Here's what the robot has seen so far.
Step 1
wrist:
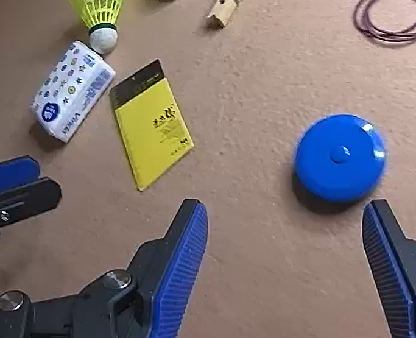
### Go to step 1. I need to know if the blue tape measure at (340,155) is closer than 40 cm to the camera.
yes

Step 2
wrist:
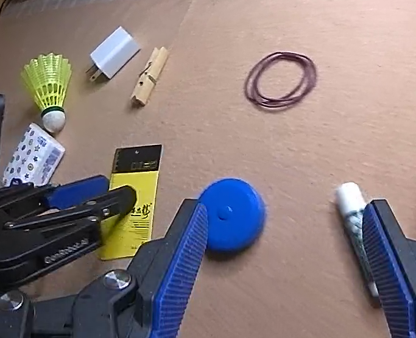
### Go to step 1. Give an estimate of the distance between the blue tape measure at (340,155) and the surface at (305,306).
Straight line: 8.4 cm.

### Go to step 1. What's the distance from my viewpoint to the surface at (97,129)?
Somewhere near 30.1 cm.

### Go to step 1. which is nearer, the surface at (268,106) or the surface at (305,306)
Closer: the surface at (305,306)

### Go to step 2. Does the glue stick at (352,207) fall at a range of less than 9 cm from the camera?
no

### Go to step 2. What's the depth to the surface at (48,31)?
Estimated at 51.3 cm.

